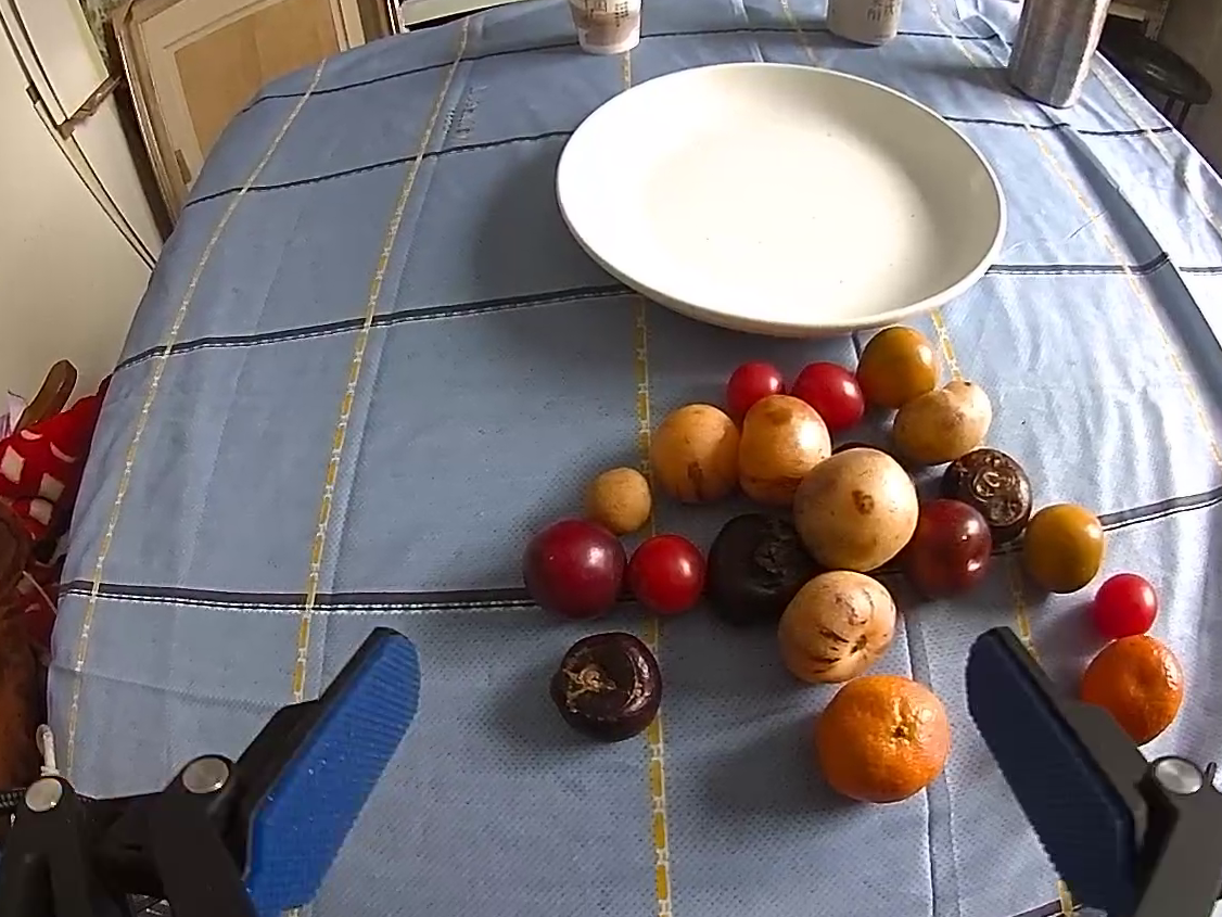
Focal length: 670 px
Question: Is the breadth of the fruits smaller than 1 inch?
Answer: No

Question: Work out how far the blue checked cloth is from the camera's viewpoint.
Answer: 12.4 inches

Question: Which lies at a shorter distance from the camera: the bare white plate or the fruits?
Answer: The fruits

